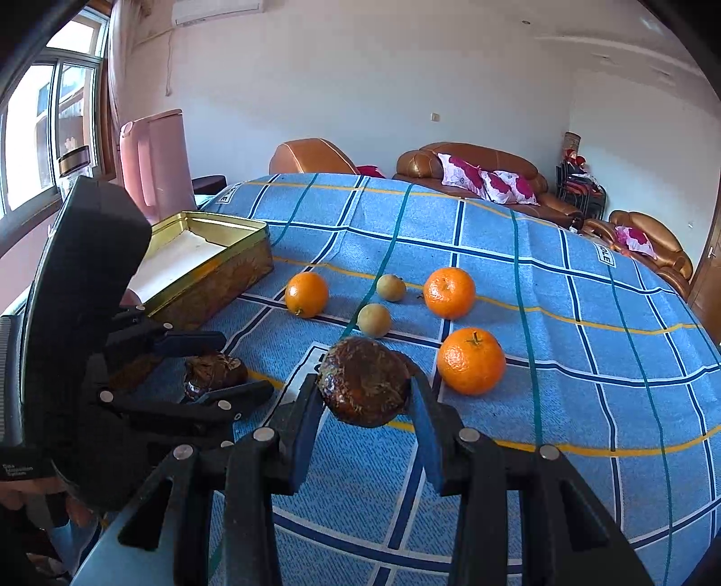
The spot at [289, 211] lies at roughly 38 cm from the camera.
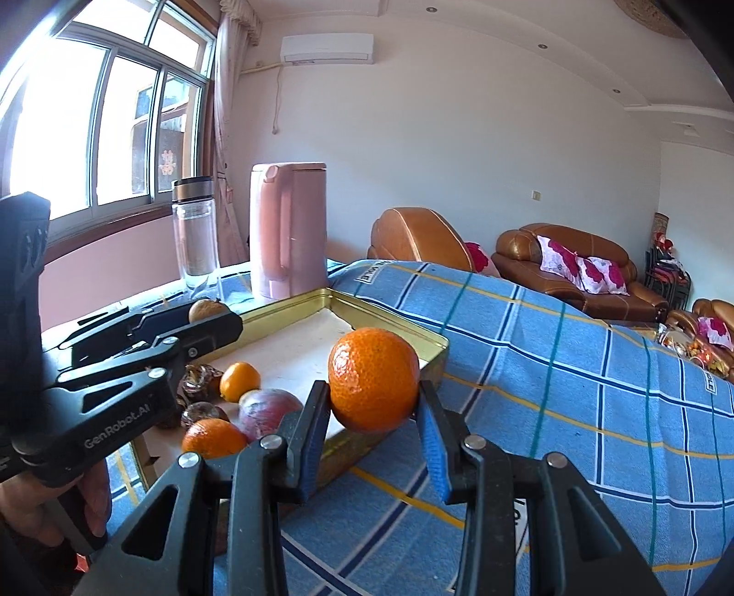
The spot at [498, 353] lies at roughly 32 cm from the camera.
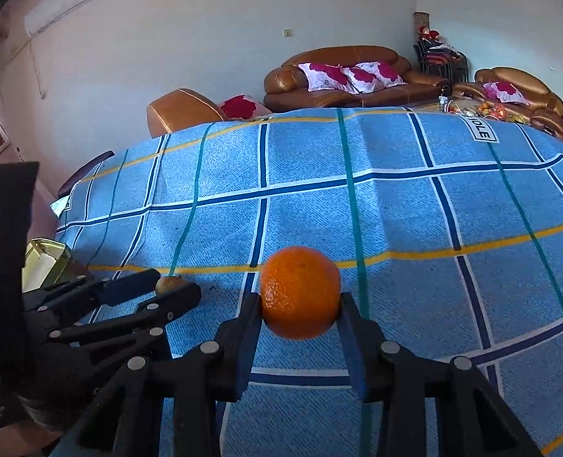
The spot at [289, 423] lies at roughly 10 cm from the camera.
